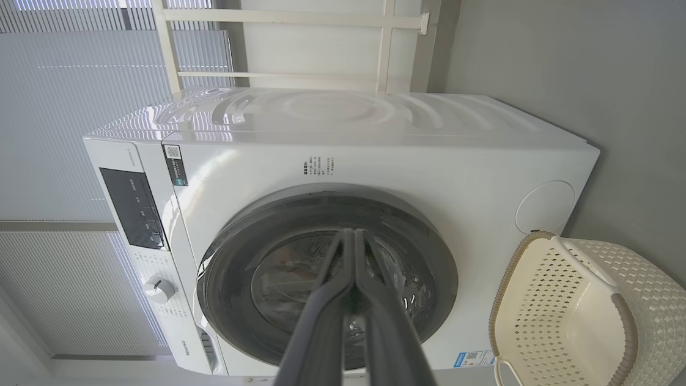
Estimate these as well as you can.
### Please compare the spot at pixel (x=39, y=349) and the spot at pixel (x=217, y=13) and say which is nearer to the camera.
the spot at pixel (x=217, y=13)

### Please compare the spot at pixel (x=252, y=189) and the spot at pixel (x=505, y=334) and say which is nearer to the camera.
the spot at pixel (x=252, y=189)

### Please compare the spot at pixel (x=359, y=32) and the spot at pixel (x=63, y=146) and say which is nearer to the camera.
the spot at pixel (x=359, y=32)

